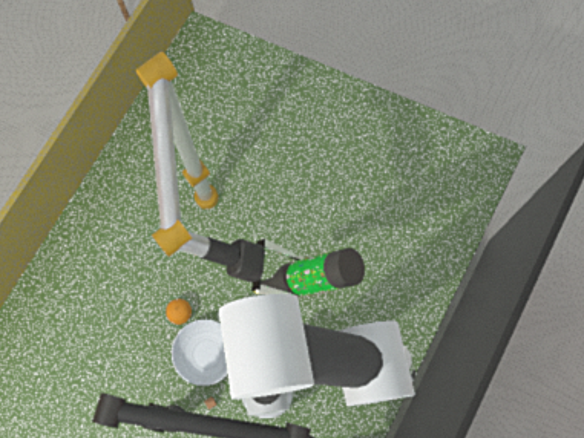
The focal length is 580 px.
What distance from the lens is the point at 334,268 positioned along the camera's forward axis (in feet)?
3.725

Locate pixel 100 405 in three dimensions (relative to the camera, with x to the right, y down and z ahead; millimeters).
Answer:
(-380, 370, 1108)

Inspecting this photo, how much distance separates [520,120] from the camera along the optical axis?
2621 millimetres

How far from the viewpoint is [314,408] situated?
1.516 meters

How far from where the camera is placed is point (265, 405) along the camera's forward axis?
138.3 cm

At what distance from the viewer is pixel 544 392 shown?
2.233 meters

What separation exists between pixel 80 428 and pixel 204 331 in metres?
0.427

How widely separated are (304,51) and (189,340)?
1667 mm

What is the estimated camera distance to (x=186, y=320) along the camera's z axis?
156.5cm

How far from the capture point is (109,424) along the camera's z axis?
109.6cm

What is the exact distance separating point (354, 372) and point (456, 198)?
99.0 centimetres

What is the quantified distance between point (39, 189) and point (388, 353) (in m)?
1.121

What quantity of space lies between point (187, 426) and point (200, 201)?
2.368ft

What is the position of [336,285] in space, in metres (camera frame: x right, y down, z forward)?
(0.087, 0.132, 1.156)

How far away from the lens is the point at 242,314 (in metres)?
0.715

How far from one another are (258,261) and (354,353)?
0.381 metres

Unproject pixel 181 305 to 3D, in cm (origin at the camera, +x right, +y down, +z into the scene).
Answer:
(-30.0, 23.5, 155.5)

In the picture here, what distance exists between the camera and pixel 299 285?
1.214m
